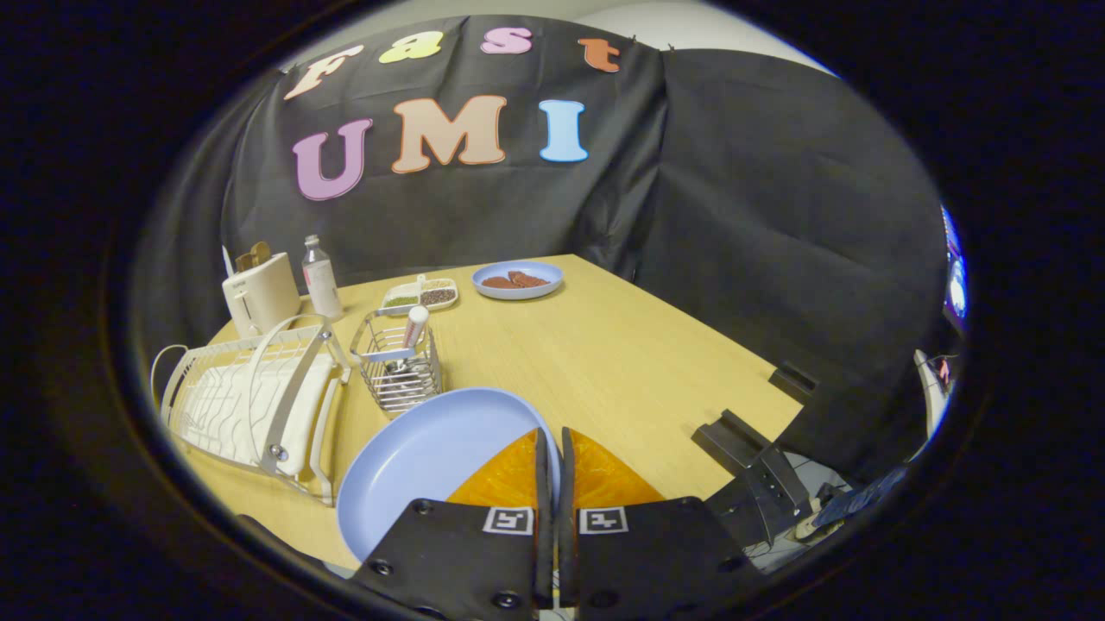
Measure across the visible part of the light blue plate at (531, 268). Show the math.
Actual size ≈ 19.7 cm
Edge pixels: (472, 280), (562, 280)
Size in the image = 562 - 472 = 90 px
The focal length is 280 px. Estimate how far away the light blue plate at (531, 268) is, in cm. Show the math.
Depth = focal length * actual size / size in the image = 280 * 19.7 / 90 = 61.3 cm
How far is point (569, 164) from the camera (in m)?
0.77
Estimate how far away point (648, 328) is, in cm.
44.8
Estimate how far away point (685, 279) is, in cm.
90.9
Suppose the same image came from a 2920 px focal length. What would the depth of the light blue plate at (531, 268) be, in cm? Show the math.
Depth = focal length * actual size / size in the image = 2920 * 19.7 / 90 = 639.2 cm
